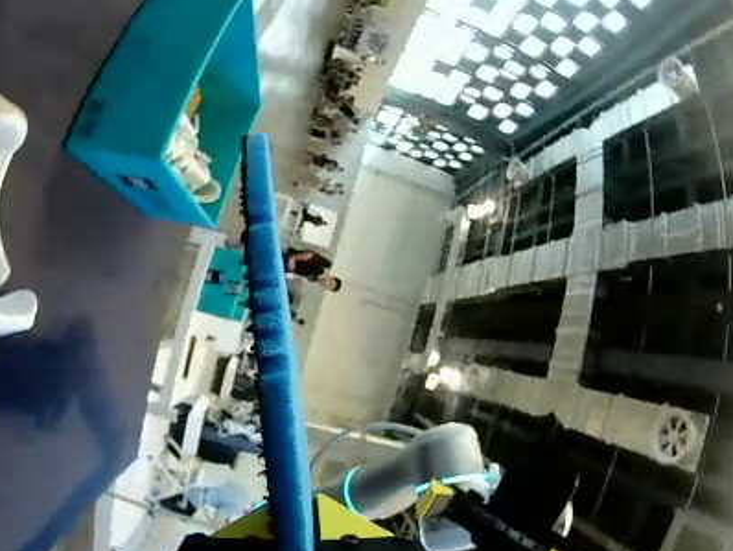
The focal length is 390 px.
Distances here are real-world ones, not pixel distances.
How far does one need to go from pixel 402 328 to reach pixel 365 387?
1.58 metres

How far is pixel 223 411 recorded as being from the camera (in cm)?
419.4

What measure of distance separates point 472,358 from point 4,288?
8394 millimetres

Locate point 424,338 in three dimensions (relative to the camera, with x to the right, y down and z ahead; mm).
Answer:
(1349, 1403, 8837)

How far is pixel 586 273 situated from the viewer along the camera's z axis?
6.09m

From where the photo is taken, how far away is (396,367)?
875.2 cm

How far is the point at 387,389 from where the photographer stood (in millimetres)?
8650

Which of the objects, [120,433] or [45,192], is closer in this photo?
[45,192]

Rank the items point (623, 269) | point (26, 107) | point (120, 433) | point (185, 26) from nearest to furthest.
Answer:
point (26, 107), point (185, 26), point (120, 433), point (623, 269)

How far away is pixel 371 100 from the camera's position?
8256 millimetres

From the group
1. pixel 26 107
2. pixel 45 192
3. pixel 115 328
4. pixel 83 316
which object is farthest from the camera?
pixel 115 328

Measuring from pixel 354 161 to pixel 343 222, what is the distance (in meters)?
1.45

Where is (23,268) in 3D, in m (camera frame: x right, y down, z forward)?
(-0.383, -0.030, 0.317)

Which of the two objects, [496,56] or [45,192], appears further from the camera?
[496,56]

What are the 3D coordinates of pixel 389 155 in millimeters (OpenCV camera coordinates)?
(617, -2908, 9153)

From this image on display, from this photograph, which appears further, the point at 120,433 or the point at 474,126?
the point at 474,126

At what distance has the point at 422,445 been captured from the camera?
18.17 inches

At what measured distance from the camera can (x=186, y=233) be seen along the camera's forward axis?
0.94 meters

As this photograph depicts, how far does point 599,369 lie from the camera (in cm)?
548.5

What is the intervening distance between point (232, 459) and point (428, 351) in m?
5.75

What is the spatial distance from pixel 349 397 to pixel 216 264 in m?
7.39

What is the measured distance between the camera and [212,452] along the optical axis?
12.382 ft

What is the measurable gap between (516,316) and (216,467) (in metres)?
6.32
